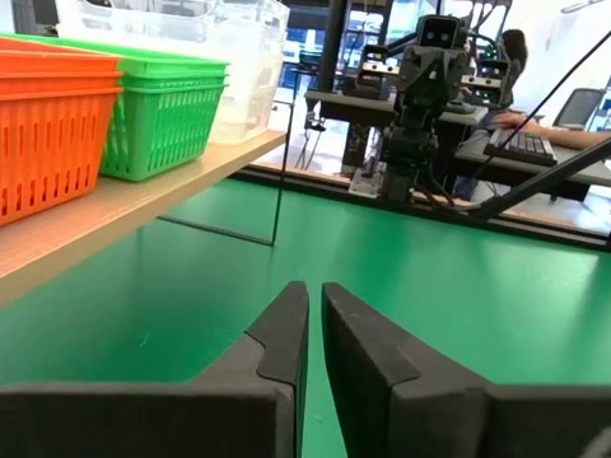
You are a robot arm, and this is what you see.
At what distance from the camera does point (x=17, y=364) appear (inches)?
around 11.3in
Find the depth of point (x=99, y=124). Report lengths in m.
around 0.212m
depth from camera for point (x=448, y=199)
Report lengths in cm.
around 80.1cm
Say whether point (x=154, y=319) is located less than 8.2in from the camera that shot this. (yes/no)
no
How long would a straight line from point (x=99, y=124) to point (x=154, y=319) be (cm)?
around 21.3cm
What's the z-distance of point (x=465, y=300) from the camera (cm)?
around 50.0cm
